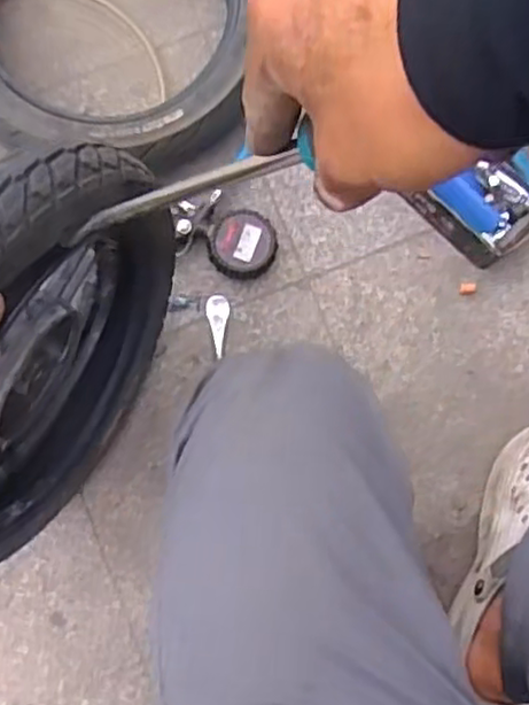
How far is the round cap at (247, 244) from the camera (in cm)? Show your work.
Opposite edges: (242, 209), (242, 280)
Real size: about 7.5 cm
Apparent size = 280 - 209 = 71 px
Focal length: about 780 px
Depth = focal length * real size / apparent size = 780 * 7.5 / 71 = 82.4 cm
